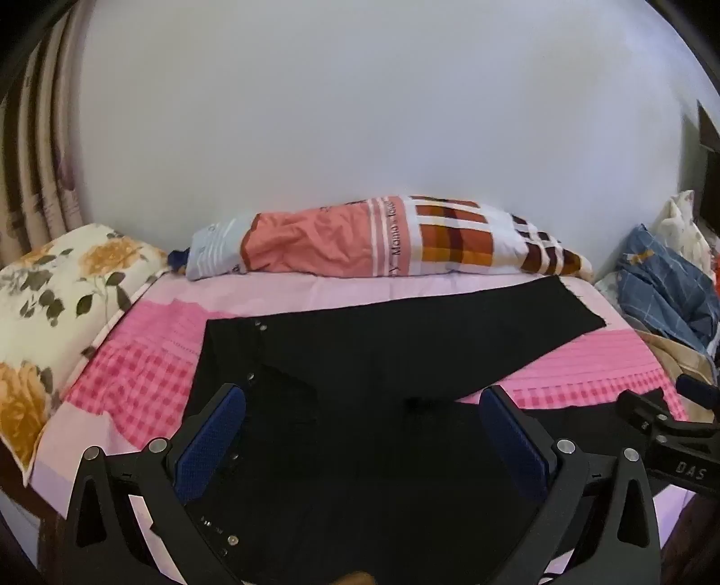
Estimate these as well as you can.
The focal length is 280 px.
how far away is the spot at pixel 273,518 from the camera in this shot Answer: 188mm
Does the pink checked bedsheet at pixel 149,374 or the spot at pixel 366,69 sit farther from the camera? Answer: The spot at pixel 366,69
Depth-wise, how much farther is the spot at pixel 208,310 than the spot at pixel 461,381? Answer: 134mm
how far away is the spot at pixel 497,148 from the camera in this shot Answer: 552mm
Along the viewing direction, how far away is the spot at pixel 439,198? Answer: 613mm
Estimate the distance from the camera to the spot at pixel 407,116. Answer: 525mm
